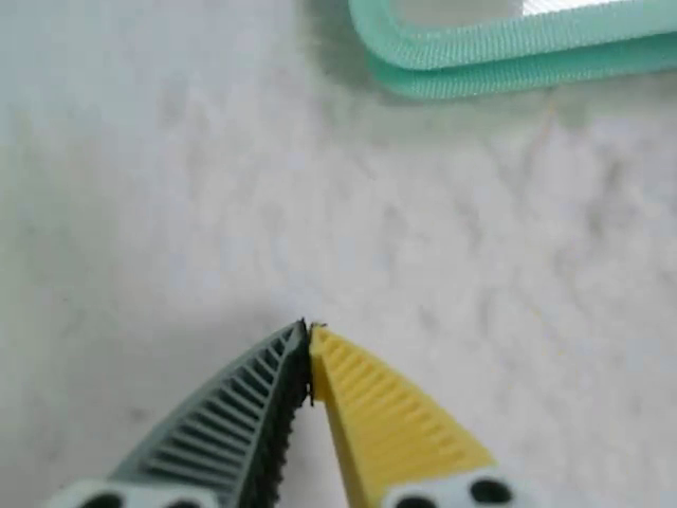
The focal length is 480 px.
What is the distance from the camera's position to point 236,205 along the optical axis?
0.574ft

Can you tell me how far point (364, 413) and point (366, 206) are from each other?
3.39 inches

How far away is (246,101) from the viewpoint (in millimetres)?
179

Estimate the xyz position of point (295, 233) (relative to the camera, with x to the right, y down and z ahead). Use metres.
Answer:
(-0.016, -0.010, 0.171)

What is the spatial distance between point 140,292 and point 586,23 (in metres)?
0.175

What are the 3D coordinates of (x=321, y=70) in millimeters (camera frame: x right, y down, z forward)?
(-7, -70, 176)

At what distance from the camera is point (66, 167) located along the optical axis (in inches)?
7.22

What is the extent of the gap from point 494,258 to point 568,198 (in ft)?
0.101

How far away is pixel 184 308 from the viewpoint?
0.567 feet

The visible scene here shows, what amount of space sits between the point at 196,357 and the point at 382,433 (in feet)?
0.319

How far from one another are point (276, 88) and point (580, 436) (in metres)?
0.156

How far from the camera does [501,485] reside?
0.077 metres

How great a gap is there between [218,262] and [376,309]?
0.195 feet

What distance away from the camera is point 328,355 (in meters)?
0.120

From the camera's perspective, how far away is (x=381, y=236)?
166mm

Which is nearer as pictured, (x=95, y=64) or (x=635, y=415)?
(x=635, y=415)

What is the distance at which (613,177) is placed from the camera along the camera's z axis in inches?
6.04

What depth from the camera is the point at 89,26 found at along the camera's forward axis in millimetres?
190

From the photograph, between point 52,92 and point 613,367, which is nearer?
point 613,367

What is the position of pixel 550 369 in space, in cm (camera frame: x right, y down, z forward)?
(6.7, 3.5, 15.3)

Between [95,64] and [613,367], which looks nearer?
[613,367]
